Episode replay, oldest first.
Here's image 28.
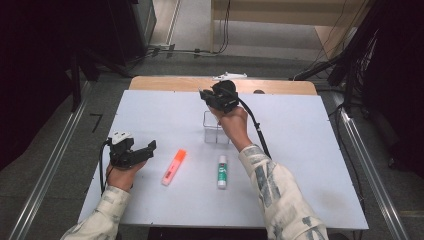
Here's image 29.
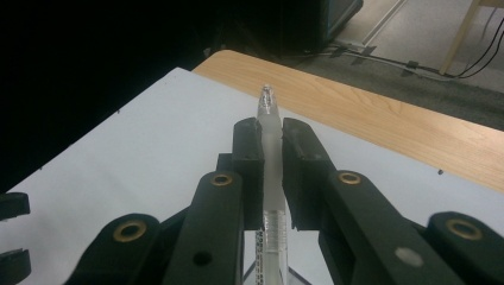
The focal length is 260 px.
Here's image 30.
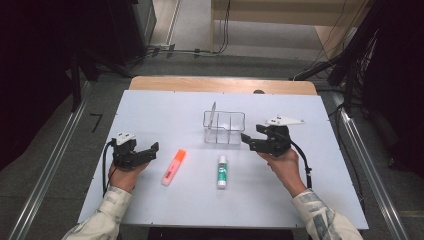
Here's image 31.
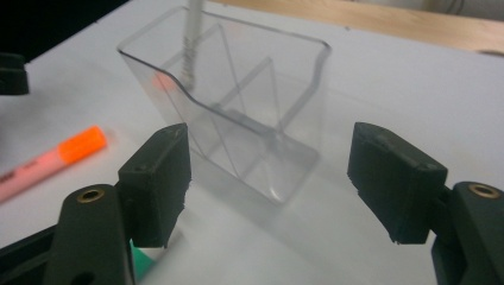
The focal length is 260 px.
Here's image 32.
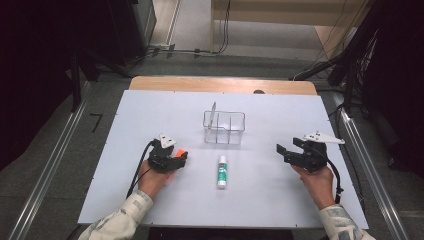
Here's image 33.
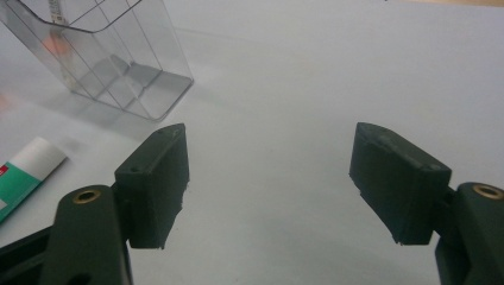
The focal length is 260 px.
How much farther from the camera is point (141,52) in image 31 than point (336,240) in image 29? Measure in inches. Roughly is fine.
4 inches.

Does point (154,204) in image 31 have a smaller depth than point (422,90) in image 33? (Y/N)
Y.

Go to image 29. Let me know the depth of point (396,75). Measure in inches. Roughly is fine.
54 inches.

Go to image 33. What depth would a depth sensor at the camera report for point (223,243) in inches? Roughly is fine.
6 inches.

